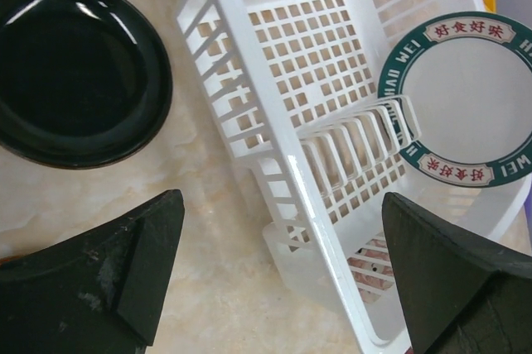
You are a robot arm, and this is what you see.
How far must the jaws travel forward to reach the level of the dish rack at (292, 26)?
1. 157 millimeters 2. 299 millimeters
2. 299 millimeters
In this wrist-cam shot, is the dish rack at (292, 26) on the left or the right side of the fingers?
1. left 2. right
2. right
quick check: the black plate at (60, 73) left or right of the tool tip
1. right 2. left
2. left
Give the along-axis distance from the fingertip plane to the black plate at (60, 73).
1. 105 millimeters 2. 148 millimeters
2. 148 millimeters
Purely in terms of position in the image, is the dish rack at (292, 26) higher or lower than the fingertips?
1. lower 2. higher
2. higher
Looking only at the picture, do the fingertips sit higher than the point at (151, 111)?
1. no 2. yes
1. no
